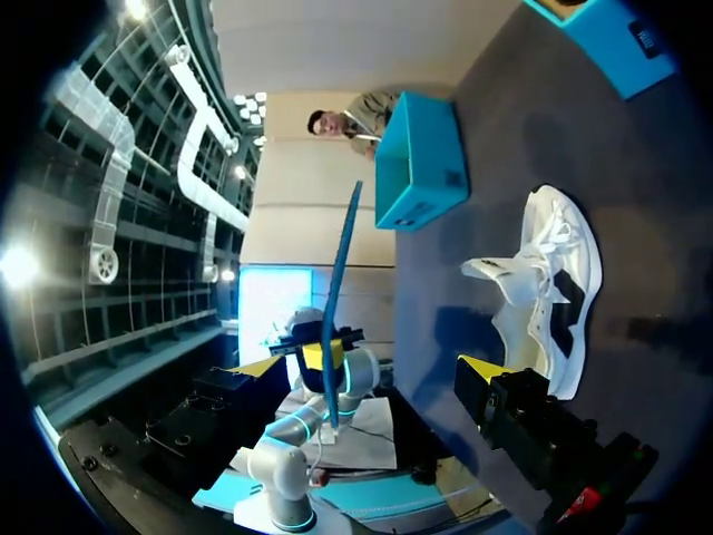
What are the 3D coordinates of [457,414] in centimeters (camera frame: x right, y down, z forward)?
(20.9, 34.4, 47.6)

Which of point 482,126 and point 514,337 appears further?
point 482,126

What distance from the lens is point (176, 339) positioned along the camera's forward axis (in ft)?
12.472

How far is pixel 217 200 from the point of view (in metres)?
4.481

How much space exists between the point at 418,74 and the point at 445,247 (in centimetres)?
125.9

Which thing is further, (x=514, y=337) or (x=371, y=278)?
(x=371, y=278)

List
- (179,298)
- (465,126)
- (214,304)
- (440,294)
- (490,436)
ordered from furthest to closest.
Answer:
(214,304) → (179,298) → (440,294) → (465,126) → (490,436)

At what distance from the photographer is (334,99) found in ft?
5.832

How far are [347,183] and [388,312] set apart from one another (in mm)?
1378

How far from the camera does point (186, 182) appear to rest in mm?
3224

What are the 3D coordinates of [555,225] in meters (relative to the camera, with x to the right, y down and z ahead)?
(0.203, -0.054, 0.198)

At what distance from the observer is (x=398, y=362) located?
0.972m

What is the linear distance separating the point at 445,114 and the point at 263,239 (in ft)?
6.452

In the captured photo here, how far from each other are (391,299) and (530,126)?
6.458 feet

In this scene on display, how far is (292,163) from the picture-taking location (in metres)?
2.226

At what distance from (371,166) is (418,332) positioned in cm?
212.2

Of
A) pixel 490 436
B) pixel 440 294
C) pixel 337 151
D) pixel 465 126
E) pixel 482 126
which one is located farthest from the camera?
pixel 337 151

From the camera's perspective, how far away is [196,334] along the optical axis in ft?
14.084

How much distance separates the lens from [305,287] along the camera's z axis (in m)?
1.897

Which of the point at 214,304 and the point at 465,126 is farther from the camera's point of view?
the point at 214,304

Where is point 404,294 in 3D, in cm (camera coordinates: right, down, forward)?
(12.9, 8.2, 92.1)

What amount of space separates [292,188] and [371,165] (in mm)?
888

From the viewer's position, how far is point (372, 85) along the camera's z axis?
3.875 feet
